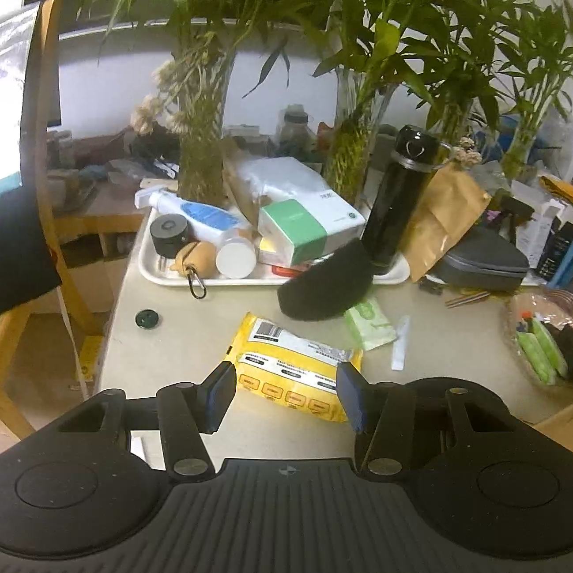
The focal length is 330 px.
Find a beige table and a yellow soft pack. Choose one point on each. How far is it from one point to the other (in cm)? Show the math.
Beige table: pixel (184, 336), depth: about 38.2 cm
Yellow soft pack: pixel (294, 367), depth: about 32.1 cm
Difference in the image plane: about 13.4 cm
Depth difference = 38.2 - 32.1 = 6.1 cm
Straight-line distance = sqrt(difference in the image plane^2 + depth difference^2) = sqrt(13.4^2 + 6.1^2) = 14.7 cm
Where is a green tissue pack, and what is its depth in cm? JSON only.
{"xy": [369, 322], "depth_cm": 41.6}
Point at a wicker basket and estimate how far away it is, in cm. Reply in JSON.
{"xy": [515, 309], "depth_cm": 49.6}
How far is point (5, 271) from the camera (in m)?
0.37
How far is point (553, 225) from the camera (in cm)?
54.1
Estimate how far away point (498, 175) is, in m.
0.63
